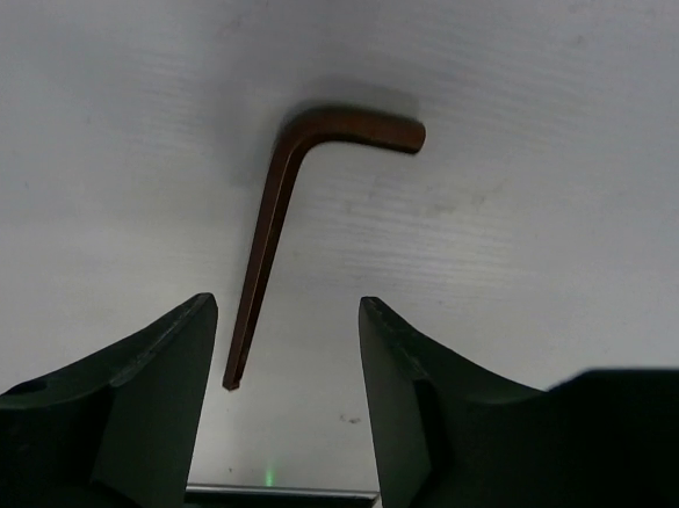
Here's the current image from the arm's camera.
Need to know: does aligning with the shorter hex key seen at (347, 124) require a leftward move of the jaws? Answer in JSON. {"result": false}
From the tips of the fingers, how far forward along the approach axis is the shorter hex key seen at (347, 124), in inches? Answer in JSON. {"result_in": 1.7}
